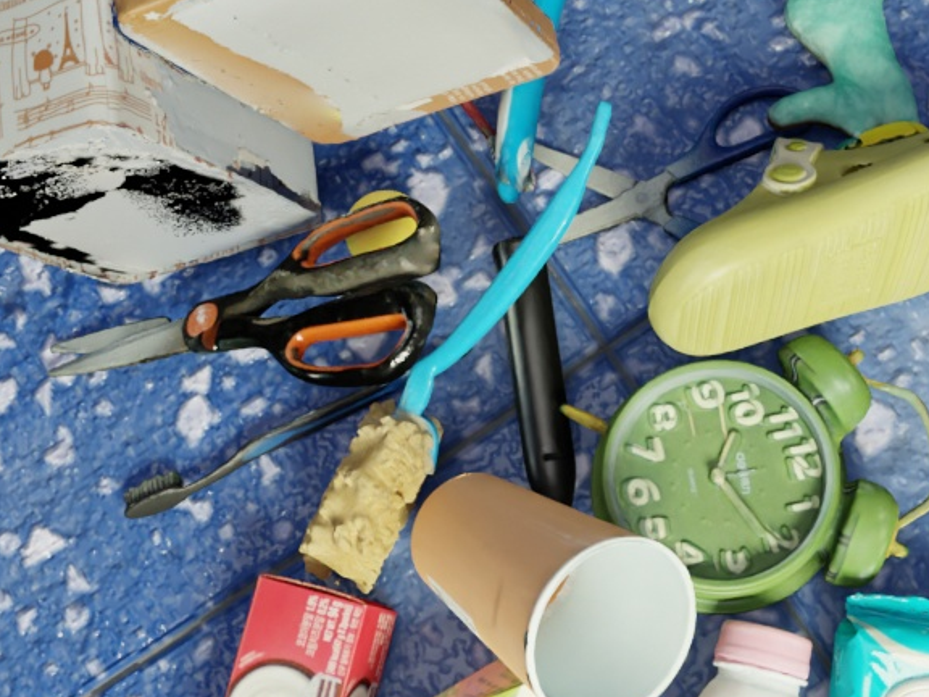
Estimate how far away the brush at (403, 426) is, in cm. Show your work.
Edges: (601, 105), (341, 579)
Actual size across the view: about 24.4 cm
Size in the image = sqrt((601 - 341)^2 + (579 - 105)^2) = 541 px
Focal length: about 1480 px
Distance from the camera = focal length * actual size / size in the image = 1480 * 24.4 / 541 = 66.8 cm
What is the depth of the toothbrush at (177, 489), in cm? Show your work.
Edges: (124, 515), (389, 384)
Actual size across the view: about 14.4 cm
Size in the image = sqrt((389 - 124)^2 + (515 - 384)^2) = 296 px
Distance from the camera = focal length * actual size / size in the image = 1480 * 14.4 / 296 = 72.0 cm
